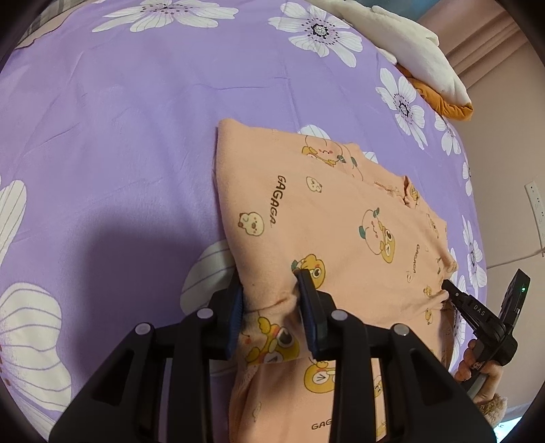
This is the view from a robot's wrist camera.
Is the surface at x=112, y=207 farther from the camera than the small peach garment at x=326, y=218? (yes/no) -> No.
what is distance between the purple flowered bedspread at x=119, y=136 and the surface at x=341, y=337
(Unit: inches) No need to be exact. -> They're about 6 in apart.
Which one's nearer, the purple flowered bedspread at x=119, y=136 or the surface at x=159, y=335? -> The surface at x=159, y=335, it seems.
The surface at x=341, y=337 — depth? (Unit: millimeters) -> 67 mm, roughly.
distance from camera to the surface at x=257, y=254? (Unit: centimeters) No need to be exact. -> 10 cm from the camera.
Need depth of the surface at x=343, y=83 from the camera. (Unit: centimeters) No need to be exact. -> I'd say 28 cm.
